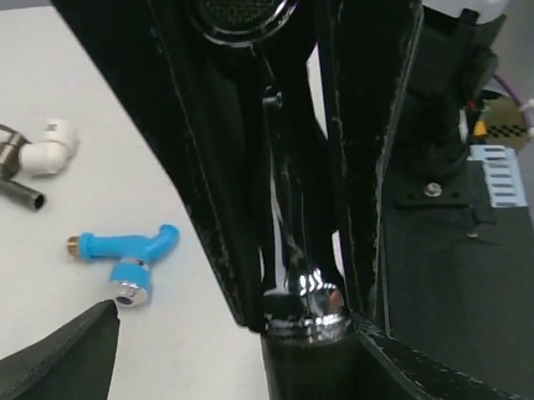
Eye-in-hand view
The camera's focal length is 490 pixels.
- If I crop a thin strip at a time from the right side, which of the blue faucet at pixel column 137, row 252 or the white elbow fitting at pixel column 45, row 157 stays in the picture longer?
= the white elbow fitting
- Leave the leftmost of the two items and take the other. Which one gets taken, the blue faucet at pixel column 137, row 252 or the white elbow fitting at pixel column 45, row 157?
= the blue faucet
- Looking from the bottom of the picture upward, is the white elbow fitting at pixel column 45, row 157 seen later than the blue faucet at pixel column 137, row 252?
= yes
